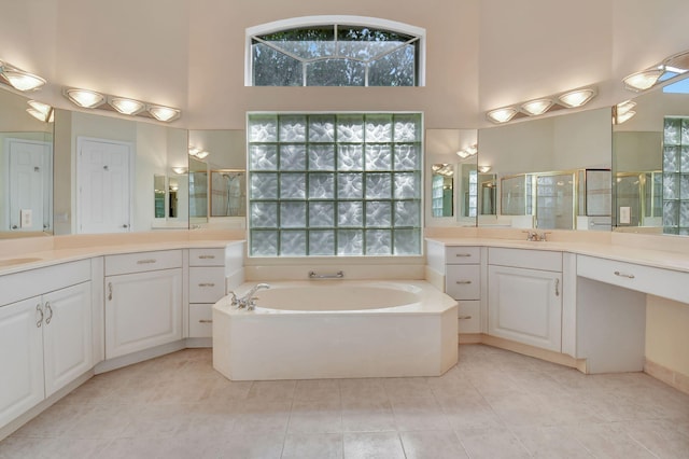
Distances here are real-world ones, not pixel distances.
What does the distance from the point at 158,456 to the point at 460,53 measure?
11.9 feet

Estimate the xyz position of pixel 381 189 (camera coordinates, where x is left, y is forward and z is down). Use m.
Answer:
(-0.34, 3.32, -0.37)

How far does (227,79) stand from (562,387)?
11.3ft

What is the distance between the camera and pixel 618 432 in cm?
171

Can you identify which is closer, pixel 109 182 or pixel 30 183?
pixel 30 183

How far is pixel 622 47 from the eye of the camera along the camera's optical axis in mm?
2613

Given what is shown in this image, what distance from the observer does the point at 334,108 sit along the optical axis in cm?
326

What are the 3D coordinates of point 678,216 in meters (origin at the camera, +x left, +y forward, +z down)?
(-2.05, 2.20, -0.08)

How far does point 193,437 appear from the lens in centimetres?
167

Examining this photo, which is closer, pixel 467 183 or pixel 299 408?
pixel 299 408

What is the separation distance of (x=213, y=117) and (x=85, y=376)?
2.19m

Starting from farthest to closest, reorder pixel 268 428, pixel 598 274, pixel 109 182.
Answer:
pixel 109 182 > pixel 598 274 > pixel 268 428

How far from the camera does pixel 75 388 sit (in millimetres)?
2156

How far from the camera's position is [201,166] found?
10.4 feet

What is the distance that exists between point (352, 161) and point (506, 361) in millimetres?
2033

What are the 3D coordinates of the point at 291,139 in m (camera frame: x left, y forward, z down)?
(0.48, 3.26, -0.81)

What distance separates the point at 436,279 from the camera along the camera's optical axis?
299 cm

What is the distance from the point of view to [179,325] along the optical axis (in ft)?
8.86

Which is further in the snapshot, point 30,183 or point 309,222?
point 309,222

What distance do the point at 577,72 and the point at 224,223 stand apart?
317 centimetres

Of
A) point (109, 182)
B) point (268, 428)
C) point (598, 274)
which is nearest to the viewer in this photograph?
point (268, 428)

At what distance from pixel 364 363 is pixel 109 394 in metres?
1.50

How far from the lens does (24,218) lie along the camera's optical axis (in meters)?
2.36
